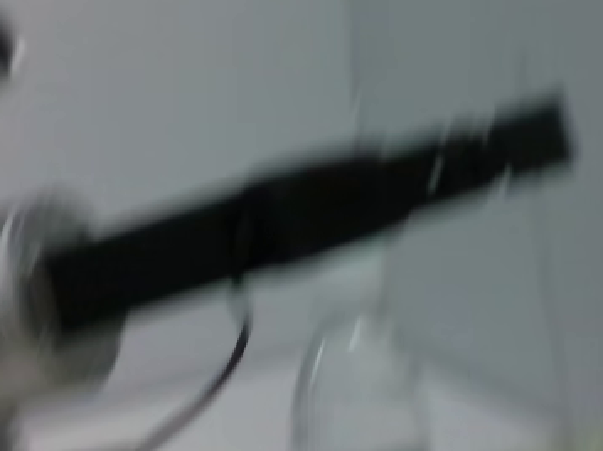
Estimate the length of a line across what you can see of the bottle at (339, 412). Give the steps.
Real size: about 5.6 cm
Endpoints: (293, 412), (421, 412)
Apparent size = 421 - 293 = 128 px
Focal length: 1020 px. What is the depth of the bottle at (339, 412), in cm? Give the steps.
Distance from the camera = focal length * real size / apparent size = 1020 * 5.6 / 128 = 44.6 cm
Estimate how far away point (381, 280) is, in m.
0.439
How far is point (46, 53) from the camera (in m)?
0.783
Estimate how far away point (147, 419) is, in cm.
79.9
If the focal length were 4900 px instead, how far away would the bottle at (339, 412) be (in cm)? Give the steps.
Distance from the camera = focal length * real size / apparent size = 4900 * 5.6 / 128 = 214.4 cm
